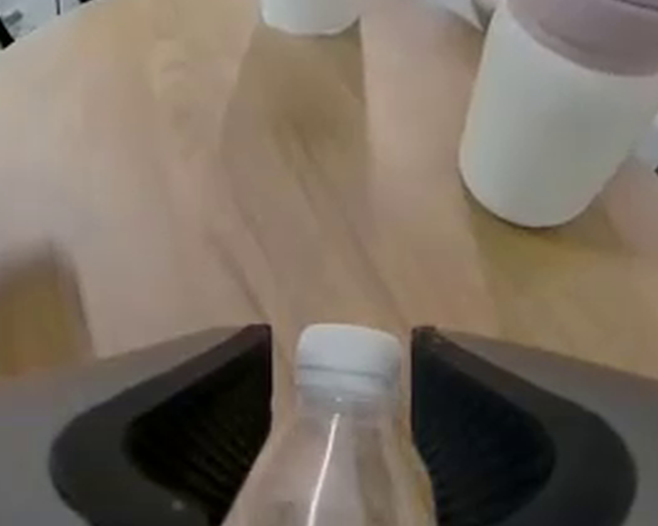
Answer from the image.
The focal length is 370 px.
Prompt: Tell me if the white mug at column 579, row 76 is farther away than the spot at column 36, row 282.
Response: no

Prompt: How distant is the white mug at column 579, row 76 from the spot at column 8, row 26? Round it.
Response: approximately 144 cm

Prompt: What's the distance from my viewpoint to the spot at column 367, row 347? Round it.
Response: approximately 11 cm

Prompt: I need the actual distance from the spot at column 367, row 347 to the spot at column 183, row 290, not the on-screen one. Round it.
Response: approximately 10 cm

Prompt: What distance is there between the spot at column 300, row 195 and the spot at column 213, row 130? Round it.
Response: approximately 7 cm

